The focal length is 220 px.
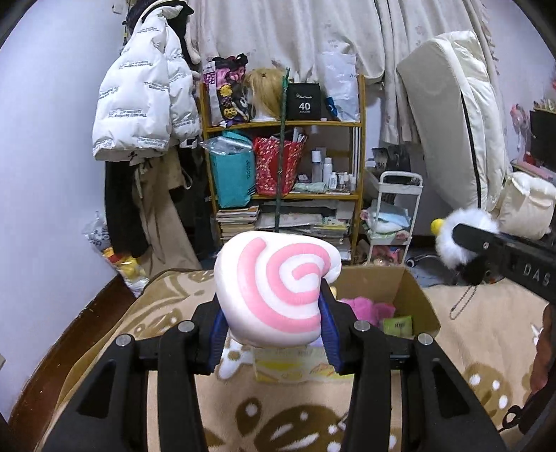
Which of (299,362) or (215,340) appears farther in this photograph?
(299,362)

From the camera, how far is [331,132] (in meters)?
1.082

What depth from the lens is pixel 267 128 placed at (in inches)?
34.97

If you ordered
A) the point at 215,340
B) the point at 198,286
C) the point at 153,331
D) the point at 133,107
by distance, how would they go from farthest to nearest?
the point at 133,107 > the point at 198,286 > the point at 153,331 > the point at 215,340

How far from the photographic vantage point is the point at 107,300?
0.888 meters

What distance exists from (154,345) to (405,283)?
1.210 feet

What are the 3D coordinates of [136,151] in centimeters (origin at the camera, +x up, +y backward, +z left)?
(27.3, -63.8, 51.2)

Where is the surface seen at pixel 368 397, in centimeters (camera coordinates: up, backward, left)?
(-4.5, -4.1, -2.4)

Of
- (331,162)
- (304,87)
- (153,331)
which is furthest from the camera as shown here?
(331,162)

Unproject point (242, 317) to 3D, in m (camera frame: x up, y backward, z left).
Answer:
(-0.034, -0.076, 0.013)

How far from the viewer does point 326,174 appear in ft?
3.307

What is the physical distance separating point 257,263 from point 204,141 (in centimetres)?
88.1

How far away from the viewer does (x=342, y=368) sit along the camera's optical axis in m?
0.061

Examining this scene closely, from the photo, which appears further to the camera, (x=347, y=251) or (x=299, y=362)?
(x=347, y=251)

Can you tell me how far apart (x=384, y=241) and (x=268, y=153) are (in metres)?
0.616

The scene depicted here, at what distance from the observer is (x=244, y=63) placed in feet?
2.473

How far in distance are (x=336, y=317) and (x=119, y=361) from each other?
0.084 m

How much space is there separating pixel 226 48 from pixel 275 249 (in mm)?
1217

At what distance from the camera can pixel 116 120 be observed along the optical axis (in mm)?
484

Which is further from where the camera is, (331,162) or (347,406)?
(331,162)

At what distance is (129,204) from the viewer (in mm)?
789

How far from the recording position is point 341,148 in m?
1.097

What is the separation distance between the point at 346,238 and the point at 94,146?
115.5 cm
